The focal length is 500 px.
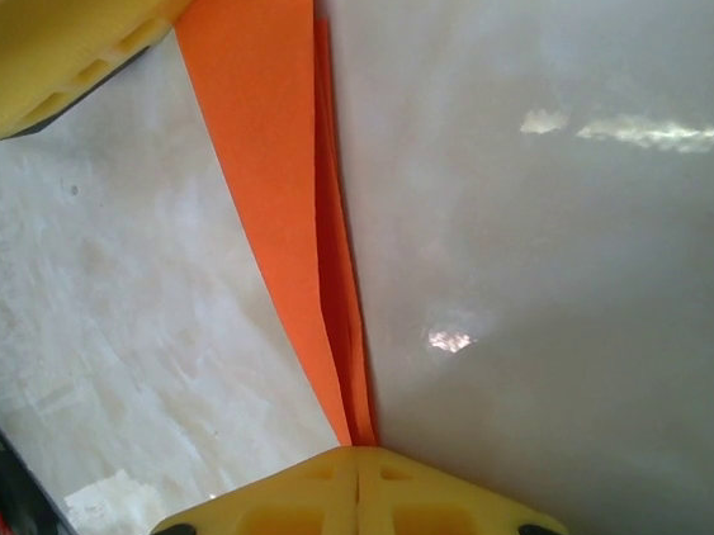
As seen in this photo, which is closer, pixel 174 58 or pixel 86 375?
pixel 174 58

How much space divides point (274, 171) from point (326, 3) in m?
0.029

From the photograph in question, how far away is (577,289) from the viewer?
6.2 centimetres

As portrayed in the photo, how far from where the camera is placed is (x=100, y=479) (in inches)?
7.84

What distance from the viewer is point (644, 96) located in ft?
0.176

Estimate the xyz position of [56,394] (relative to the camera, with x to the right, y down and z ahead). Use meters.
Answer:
(-0.133, 0.056, 0.217)

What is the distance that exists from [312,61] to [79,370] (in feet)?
0.540

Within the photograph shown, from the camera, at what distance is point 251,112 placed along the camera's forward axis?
0.092 meters

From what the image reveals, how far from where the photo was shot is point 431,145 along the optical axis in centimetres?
7.2

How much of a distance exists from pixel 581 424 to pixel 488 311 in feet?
0.062

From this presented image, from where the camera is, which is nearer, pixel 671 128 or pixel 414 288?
pixel 671 128

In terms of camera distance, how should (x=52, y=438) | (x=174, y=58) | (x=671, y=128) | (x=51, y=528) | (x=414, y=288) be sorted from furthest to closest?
(x=51, y=528) → (x=52, y=438) → (x=174, y=58) → (x=414, y=288) → (x=671, y=128)

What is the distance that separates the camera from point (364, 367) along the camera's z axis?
87 millimetres

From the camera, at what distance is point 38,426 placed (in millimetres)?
249

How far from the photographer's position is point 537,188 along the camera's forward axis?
0.063 m

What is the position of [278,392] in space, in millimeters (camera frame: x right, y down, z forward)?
(-17, 27, 107)

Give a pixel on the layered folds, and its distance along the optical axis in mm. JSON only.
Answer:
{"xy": [288, 189], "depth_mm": 90}

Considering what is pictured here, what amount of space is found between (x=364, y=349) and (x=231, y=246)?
0.131 feet
